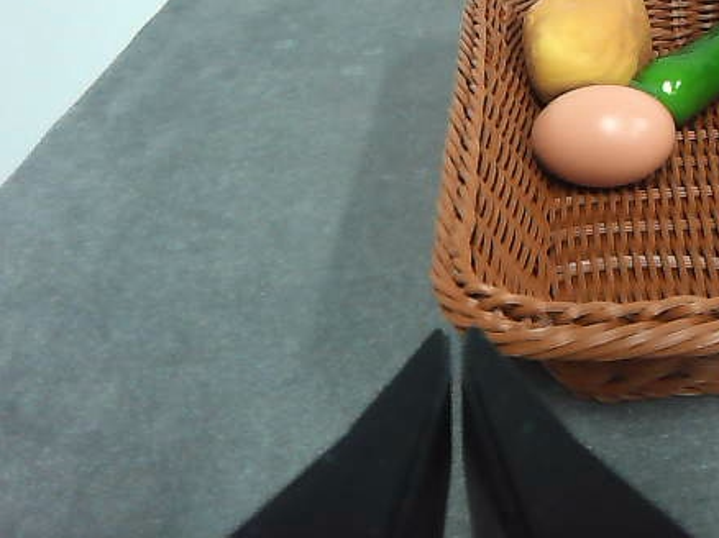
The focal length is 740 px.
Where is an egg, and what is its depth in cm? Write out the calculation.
Location: (599, 136)
Edge pixels: (532, 136), (675, 136)
Span in the image = 675 - 532 = 143 px
True span: about 5.9 cm
Distance = focal length * true span / span in the image = 740 * 5.9 / 143 = 30.5 cm
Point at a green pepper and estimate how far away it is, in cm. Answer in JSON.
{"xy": [686, 79], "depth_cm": 34.1}
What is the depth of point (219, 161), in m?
0.418
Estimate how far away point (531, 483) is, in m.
0.078
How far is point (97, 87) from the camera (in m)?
0.527
